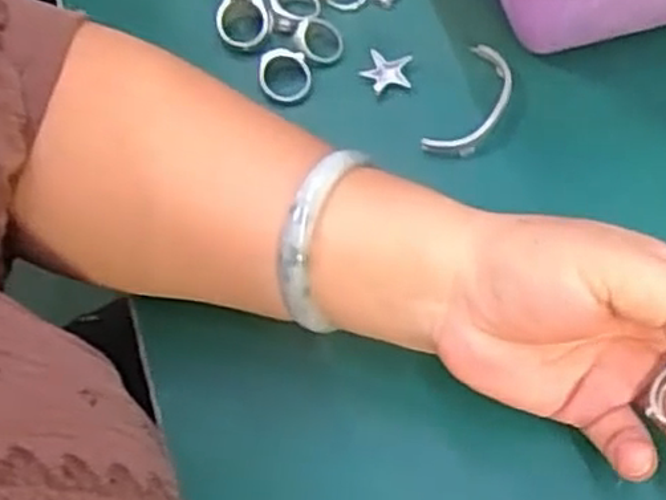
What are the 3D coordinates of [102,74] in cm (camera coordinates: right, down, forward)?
(-8.0, -6.4, 34.3)

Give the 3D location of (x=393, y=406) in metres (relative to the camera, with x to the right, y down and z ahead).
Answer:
(0.025, 0.062, 0.339)

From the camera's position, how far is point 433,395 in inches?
13.28

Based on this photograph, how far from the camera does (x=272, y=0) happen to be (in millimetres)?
430

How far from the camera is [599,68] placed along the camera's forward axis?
415 millimetres

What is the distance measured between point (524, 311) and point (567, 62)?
19.6 cm

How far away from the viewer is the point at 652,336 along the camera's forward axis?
28.9cm

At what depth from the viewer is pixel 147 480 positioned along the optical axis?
27.6 centimetres

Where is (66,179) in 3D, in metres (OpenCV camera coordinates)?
(-0.090, -0.024, 0.331)

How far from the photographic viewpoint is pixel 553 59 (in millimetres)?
415

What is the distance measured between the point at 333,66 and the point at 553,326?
0.20 m

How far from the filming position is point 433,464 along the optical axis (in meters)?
0.33

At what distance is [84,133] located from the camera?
33.0cm

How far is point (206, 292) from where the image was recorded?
0.34 m
